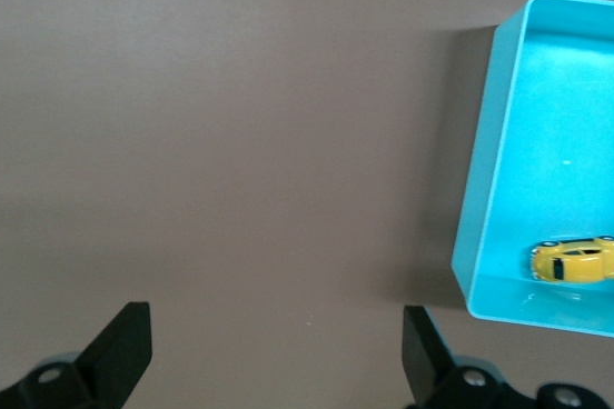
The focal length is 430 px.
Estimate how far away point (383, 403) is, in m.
0.559
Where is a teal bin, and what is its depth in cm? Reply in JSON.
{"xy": [566, 167], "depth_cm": 50.1}
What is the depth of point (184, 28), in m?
0.504
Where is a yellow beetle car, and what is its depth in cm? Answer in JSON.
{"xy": [584, 259], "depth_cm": 49.2}
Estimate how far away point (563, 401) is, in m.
0.093
